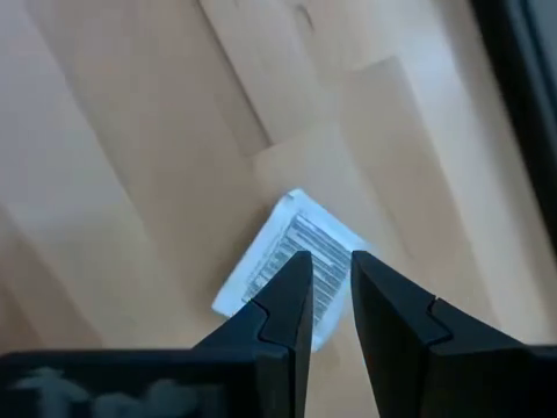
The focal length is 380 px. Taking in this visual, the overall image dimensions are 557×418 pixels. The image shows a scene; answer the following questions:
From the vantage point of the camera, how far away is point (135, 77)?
140 mm

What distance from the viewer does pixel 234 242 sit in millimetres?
151

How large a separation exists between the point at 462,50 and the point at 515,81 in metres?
0.034

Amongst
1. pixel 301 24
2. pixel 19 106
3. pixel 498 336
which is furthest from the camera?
pixel 301 24

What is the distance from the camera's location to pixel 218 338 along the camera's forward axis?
61mm

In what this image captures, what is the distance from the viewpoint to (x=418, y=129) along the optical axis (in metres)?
0.178

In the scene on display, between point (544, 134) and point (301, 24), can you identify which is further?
point (544, 134)

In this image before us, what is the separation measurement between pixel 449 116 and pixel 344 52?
6.4 cm

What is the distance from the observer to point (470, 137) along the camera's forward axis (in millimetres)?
188

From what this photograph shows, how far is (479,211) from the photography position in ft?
0.624

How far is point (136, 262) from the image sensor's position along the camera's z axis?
0.459 feet

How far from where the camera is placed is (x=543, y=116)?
189mm

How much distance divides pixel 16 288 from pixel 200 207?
6.4 centimetres

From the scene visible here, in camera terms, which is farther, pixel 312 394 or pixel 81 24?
pixel 312 394

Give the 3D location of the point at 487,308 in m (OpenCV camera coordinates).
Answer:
(0.111, 0.052, 0.192)

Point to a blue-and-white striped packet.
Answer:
(286, 254)

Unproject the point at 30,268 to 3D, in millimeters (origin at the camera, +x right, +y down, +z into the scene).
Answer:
(-81, 20, 130)

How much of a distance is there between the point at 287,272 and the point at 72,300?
86 mm
